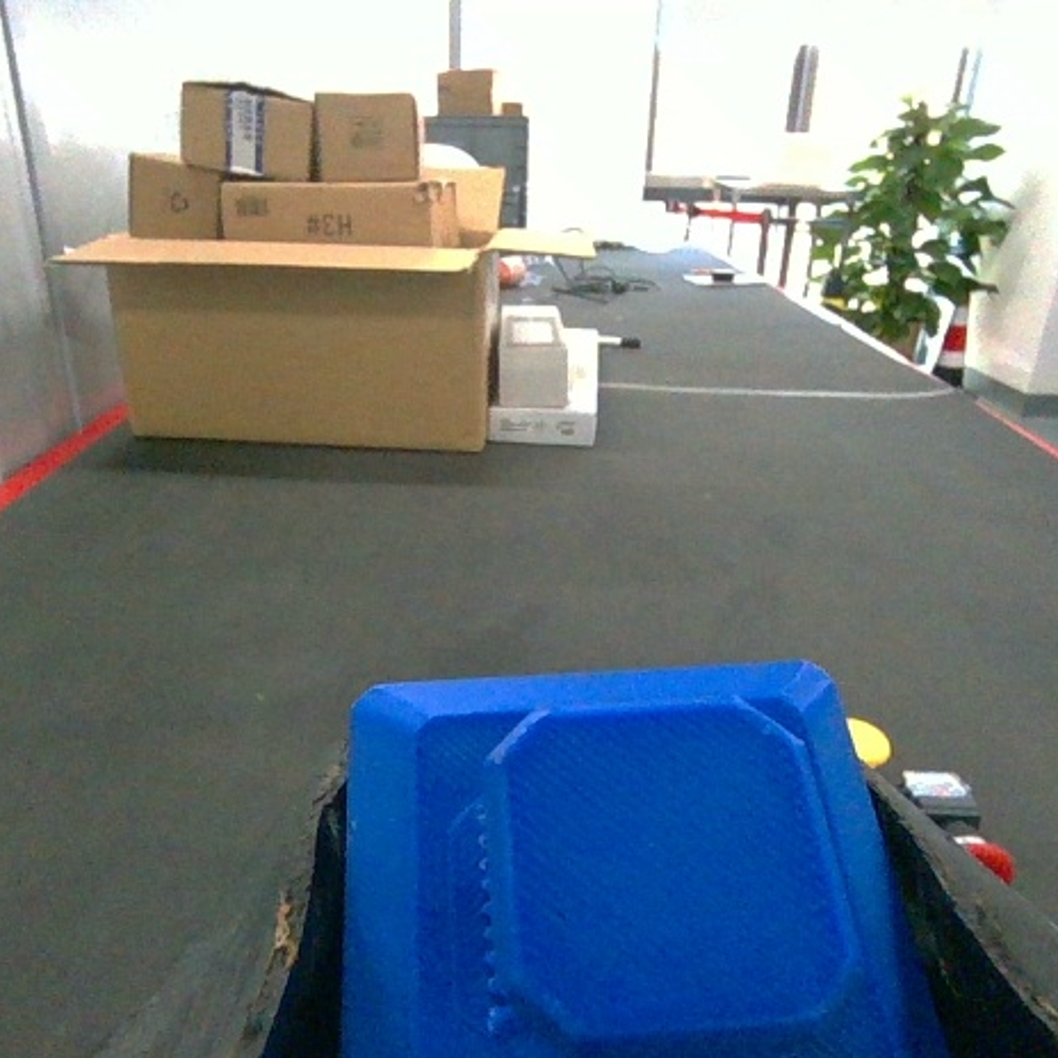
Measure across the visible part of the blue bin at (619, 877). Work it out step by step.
True size ≈ 4.5 cm
Edge pixels: (347, 877), (890, 877)
Size in the image = 890 - 347 = 543 px
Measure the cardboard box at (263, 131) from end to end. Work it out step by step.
True size ≈ 14.7 cm
Edge pixels: (181, 124), (310, 136)
Size in the image = sqrt((310 - 181)^2 + (136 - 124)^2) = 130 px
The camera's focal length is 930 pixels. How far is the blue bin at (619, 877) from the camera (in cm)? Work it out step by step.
Distance from the camera = focal length * true size / size in the image = 930 * 4.5 / 543 = 7.7 cm
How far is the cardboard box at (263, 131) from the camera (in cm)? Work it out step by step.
Distance from the camera = focal length * true size / size in the image = 930 * 14.7 / 130 = 105.2 cm
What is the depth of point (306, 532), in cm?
94.4
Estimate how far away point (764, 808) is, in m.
0.07
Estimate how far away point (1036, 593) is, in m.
0.86
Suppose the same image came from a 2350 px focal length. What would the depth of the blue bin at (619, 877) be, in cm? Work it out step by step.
Distance from the camera = focal length * true size / size in the image = 2350 * 4.5 / 543 = 19.5 cm
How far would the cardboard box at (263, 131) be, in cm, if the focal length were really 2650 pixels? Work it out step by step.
Distance from the camera = focal length * true size / size in the image = 2650 * 14.7 / 130 = 299.7 cm
